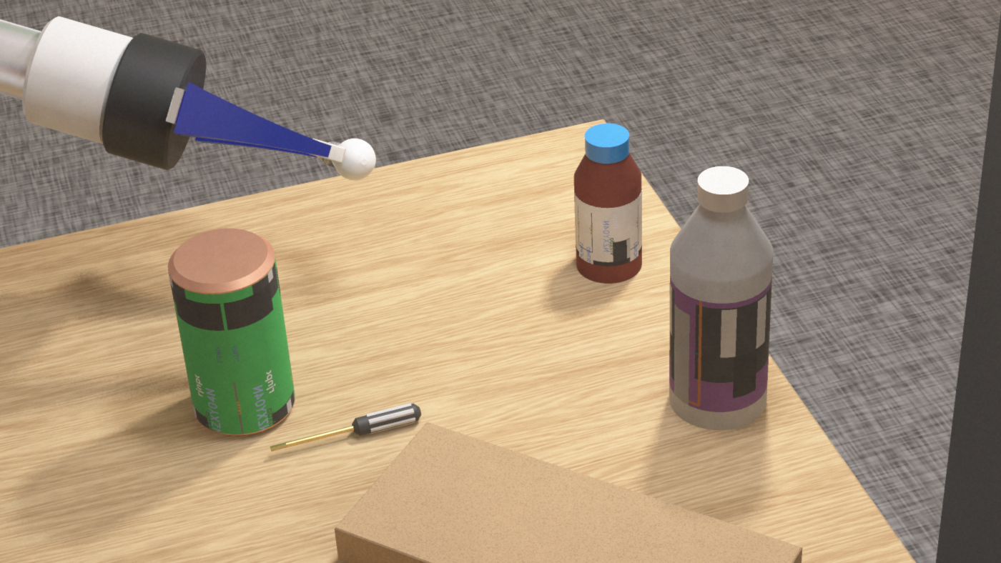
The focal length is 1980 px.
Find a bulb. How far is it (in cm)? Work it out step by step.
Pixel: (354, 159)
Edge pixels: (339, 173), (361, 140)
Size in the image = sqrt((361 - 339)^2 + (173 - 140)^2) = 40 px
Physical size: about 2.6 cm
Depth = focal length * physical size / size in the image = 1980 * 2.6 / 40 = 128.7 cm
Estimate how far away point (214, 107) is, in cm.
126.3
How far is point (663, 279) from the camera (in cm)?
137.8
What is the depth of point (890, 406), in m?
2.223
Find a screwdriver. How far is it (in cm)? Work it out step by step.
Pixel: (367, 424)
Edge pixels: (270, 448), (420, 410)
Size in the image = sqrt((420 - 270)^2 + (448 - 410)^2) = 155 px
Physical size: about 9.8 cm
Depth = focal length * physical size / size in the image = 1980 * 9.8 / 155 = 125.2 cm
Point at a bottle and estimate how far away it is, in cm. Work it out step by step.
Pixel: (720, 307)
Edge pixels: (670, 297), (771, 298)
Size in the image = sqrt((771 - 670)^2 + (298 - 297)^2) = 101 px
Physical size: about 6.1 cm
Depth = focal length * physical size / size in the image = 1980 * 6.1 / 101 = 119.6 cm
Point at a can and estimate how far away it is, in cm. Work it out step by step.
Pixel: (232, 331)
Edge pixels: (216, 229), (250, 434)
Size in the image = sqrt((250 - 216)^2 + (434 - 229)^2) = 208 px
Physical size: about 13.3 cm
Depth = focal length * physical size / size in the image = 1980 * 13.3 / 208 = 126.6 cm
